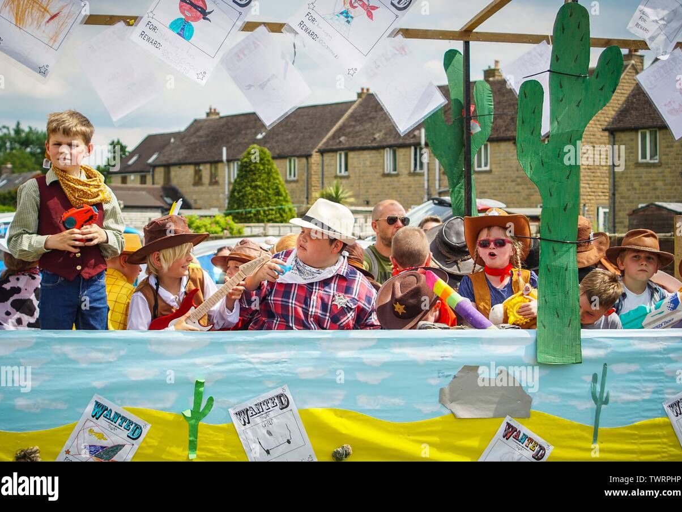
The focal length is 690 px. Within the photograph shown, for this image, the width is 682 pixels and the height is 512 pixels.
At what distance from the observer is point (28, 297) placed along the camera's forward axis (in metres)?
4.32

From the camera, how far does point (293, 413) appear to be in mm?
3002

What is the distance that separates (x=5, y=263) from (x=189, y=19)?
1965 millimetres

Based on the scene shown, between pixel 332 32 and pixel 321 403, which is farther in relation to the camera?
pixel 332 32

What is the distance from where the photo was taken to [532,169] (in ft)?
10.3

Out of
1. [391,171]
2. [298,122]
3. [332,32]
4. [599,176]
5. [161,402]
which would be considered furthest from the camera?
[298,122]

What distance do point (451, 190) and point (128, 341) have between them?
3290 millimetres

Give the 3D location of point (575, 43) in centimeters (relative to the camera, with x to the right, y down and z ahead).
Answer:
(105, -95, 309)

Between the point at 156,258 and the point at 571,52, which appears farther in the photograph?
the point at 156,258

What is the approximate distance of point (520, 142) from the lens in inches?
123

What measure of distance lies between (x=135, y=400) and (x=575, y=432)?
6.39 ft

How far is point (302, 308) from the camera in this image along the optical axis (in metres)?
3.36

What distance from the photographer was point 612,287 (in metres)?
3.62

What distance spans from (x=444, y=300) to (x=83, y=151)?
1.90 metres

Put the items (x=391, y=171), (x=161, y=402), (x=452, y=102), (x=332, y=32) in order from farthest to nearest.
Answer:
1. (x=391, y=171)
2. (x=452, y=102)
3. (x=332, y=32)
4. (x=161, y=402)

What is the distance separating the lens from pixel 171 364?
2967 millimetres

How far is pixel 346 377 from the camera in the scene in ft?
9.91

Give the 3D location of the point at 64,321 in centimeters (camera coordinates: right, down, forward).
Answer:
(-136, 32, 340)

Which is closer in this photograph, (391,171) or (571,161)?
(571,161)

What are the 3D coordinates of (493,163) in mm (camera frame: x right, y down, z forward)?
(7585, -4605, 34344)

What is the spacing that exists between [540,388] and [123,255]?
2610 millimetres

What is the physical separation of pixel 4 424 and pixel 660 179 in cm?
3124

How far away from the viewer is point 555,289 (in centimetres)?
315
